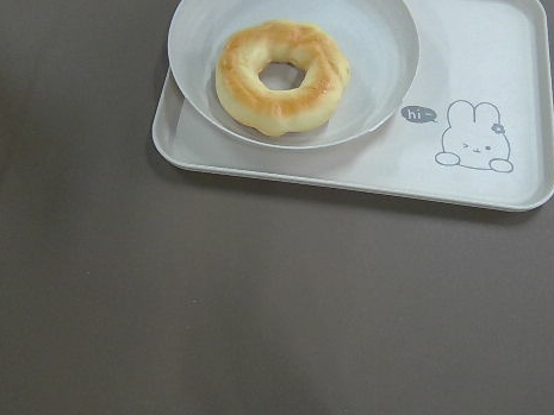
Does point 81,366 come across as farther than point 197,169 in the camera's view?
No

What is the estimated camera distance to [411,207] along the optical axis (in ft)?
1.339

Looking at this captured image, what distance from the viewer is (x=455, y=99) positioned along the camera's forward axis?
44.6 centimetres

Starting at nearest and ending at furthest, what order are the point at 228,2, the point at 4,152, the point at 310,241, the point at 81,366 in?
1. the point at 81,366
2. the point at 310,241
3. the point at 4,152
4. the point at 228,2

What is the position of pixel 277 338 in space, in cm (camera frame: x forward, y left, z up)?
(37.0, 0.0, -8.7)

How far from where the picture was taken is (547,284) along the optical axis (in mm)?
382

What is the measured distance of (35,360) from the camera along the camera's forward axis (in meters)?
0.366

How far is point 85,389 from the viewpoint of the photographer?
14.12 inches

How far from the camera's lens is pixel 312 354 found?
36.5cm

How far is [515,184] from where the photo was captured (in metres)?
0.413

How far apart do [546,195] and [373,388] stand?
19.0cm

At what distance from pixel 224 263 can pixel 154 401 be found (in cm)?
10.0

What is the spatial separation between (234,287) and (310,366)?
0.245 ft

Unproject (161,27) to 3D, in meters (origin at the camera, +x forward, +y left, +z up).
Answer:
(0.480, 0.099, 0.155)

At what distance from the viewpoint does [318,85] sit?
415 millimetres

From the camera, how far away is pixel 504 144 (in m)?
0.428

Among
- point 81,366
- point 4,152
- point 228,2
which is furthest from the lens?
point 228,2

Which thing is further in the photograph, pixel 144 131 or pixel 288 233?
pixel 144 131

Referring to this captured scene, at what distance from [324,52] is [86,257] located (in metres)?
0.232

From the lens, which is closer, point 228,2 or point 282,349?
point 282,349

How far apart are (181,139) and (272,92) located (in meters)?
0.079

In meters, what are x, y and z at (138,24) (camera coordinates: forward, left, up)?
(0.481, 0.119, 0.158)

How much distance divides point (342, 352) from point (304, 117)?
17.0 cm
